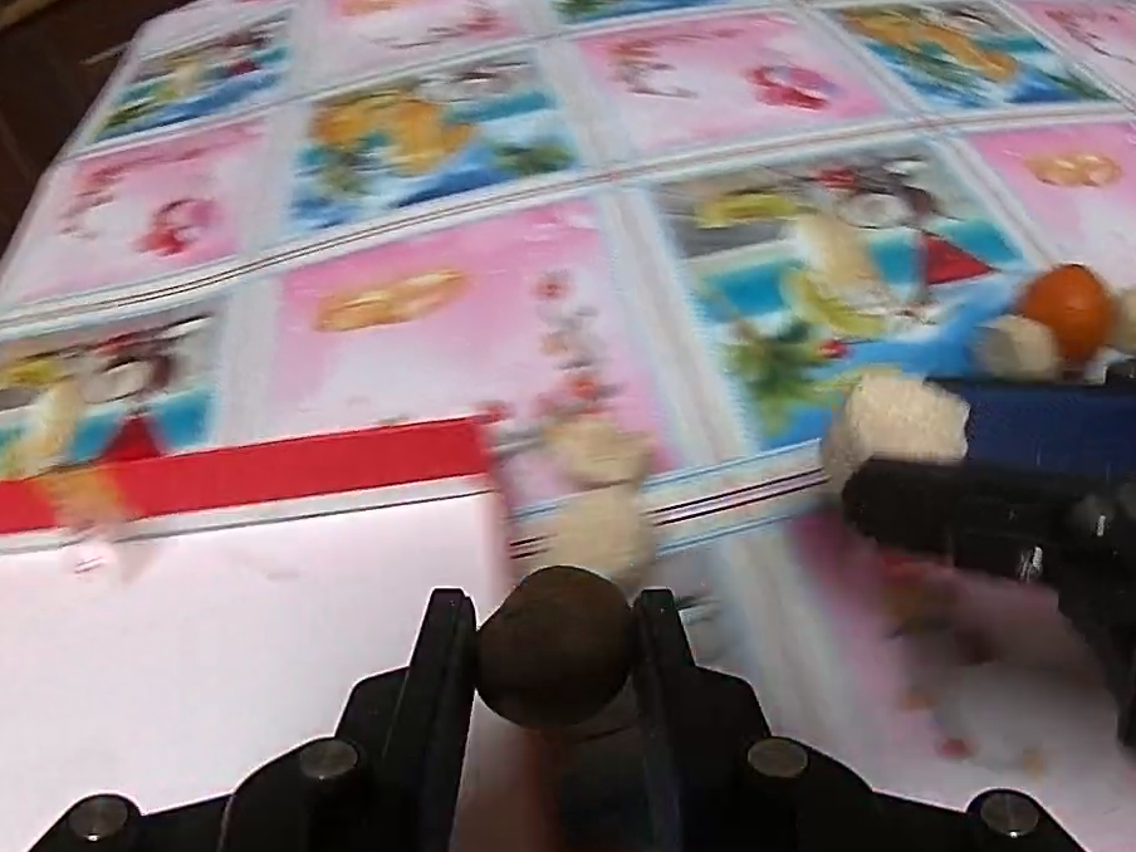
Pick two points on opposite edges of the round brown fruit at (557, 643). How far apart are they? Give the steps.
Real size ~ 2.6 cm
Edge pixels: (555, 729), (559, 567)
Size in pixels = sqrt((559 - 555)**2 + (729 - 567)**2) = 162 px
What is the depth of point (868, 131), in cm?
29.2
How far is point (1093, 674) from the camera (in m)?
0.148
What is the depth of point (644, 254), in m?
0.261
